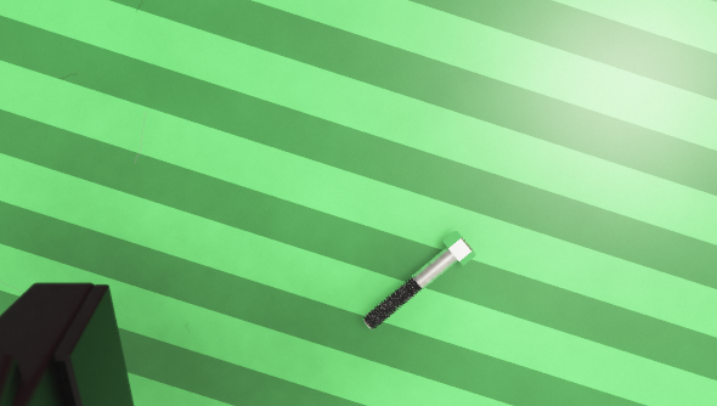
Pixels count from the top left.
So how far is the bolt seen at (422, 278) from the point at (334, 169)?
Roughly 2.4 inches.

What is the depth value of the point at (116, 238)?
Close to 14.2 inches.

Now find how far the point at (116, 238) is from the point at (154, 254).
Roughly 0.7 inches.

camera to the point at (334, 169) distance pls
The point at (334, 169) sits about 13.9 inches away.

How far is the bolt seen at (422, 278) from where the picture was taken?
Its depth is about 13.5 inches.

Not the pixel distance, the real one: how far is the point at (349, 48) from the point at (699, 339)?
Roughly 7.9 inches.

Could you tell me how far apart the point at (69, 260) and the point at (58, 179) really are?
About 1.4 inches.

